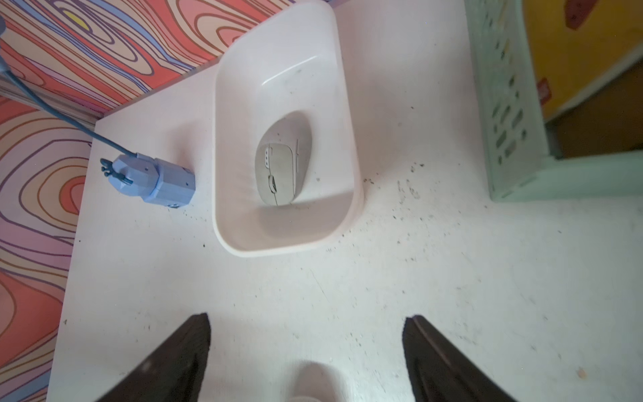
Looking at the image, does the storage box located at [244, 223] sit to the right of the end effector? No
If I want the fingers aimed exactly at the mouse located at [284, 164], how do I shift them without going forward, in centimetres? left by 3.3 and up by 0.9
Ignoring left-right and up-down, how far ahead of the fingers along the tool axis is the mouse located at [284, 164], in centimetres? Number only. 18.1
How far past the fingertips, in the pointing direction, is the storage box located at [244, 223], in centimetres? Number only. 17.1
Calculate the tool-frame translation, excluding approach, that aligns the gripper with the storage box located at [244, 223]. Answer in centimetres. left by 8.4 and down by 5.7
